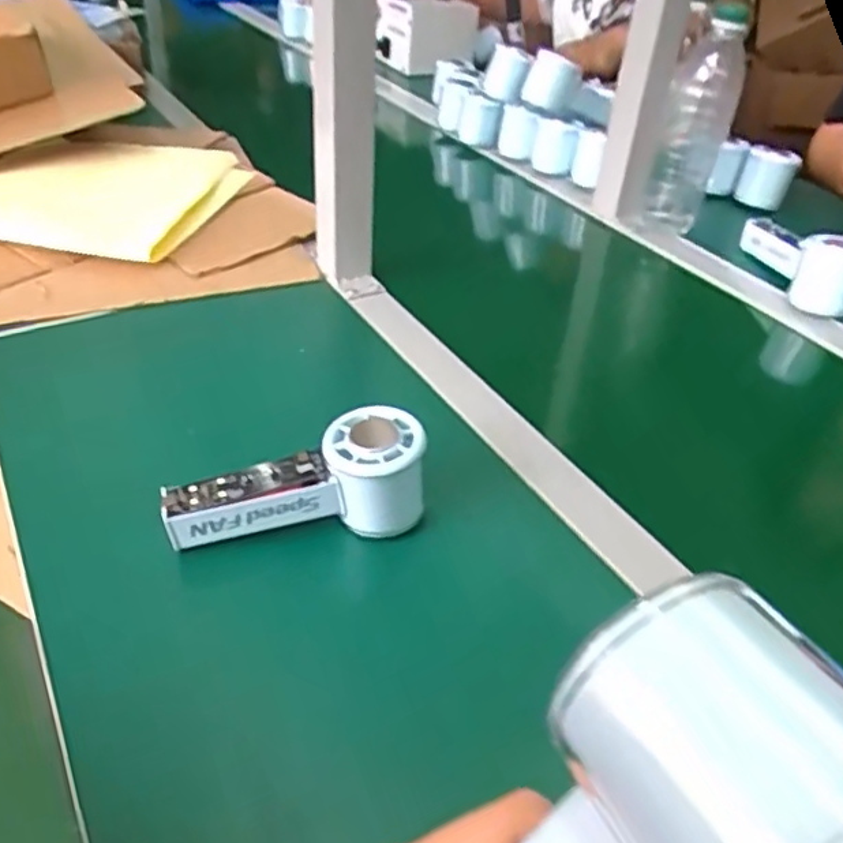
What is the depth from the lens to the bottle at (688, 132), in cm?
78.9
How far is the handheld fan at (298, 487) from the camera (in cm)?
44.8
